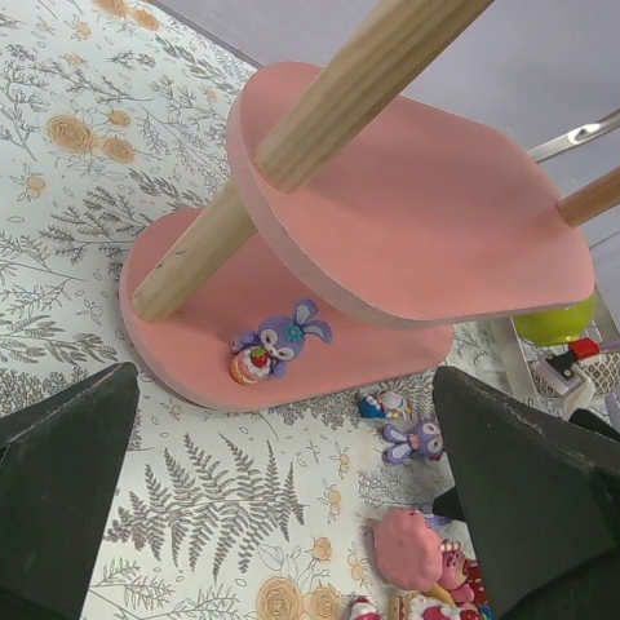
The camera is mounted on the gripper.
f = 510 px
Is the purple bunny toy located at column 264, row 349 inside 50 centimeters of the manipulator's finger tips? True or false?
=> true
